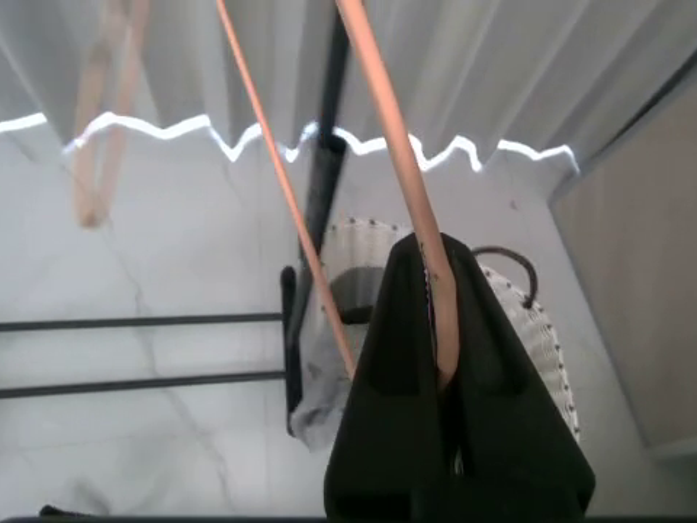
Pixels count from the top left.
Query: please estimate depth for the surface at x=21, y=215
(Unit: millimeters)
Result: 1198
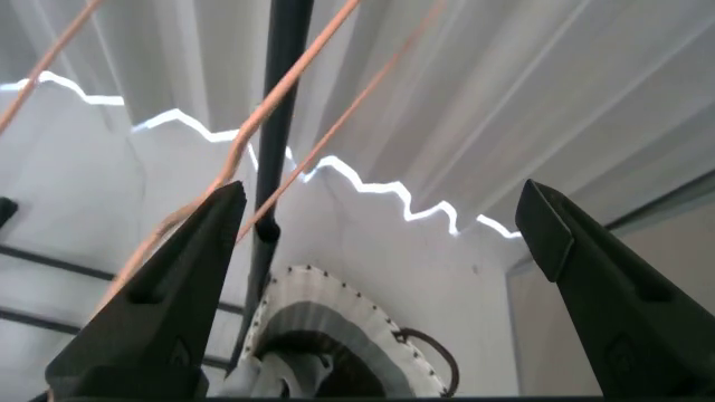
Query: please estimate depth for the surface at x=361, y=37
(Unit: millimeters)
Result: 857
